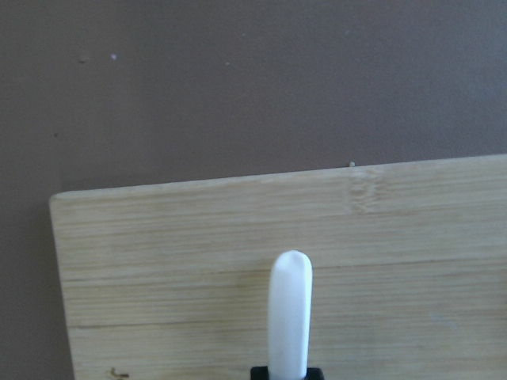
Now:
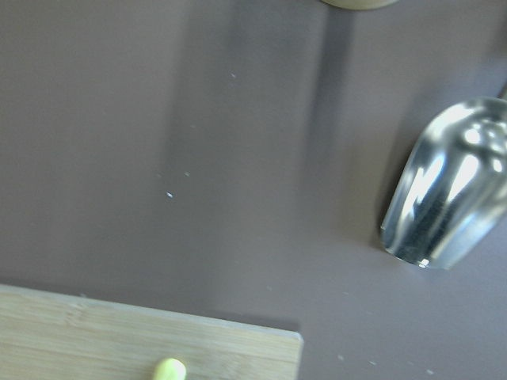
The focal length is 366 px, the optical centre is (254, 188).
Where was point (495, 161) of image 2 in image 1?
out of view
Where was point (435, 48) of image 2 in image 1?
out of view
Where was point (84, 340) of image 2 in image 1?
[397, 234]
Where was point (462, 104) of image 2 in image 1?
out of view
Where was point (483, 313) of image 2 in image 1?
out of view
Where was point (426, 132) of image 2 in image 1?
out of view
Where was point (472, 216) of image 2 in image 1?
out of view
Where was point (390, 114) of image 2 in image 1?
out of view
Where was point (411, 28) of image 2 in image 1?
out of view
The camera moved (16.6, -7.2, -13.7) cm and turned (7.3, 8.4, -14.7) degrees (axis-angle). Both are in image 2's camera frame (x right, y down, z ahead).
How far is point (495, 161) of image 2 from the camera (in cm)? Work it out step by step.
Same point in image 1: out of view, so can't triangulate
Estimated depth ≈ 30.5 cm
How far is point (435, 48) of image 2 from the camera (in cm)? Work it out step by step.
Same point in image 1: out of view, so can't triangulate
Estimated depth ≈ 33.6 cm
